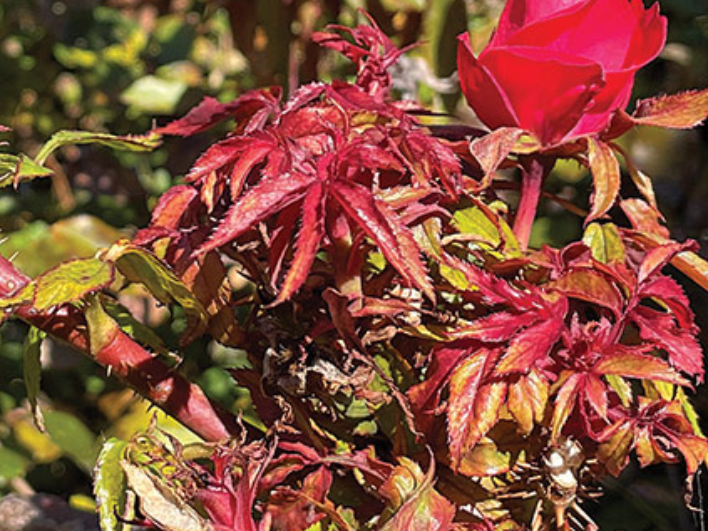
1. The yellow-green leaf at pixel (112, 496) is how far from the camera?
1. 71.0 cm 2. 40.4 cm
2.
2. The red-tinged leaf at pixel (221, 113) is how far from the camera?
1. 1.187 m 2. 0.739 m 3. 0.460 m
3.
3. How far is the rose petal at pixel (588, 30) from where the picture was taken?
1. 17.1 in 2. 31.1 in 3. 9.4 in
1.
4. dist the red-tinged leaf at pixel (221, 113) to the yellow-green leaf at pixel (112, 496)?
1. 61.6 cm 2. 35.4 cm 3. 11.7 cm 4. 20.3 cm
3.
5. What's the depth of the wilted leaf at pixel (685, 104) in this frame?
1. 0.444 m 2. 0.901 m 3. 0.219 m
1.
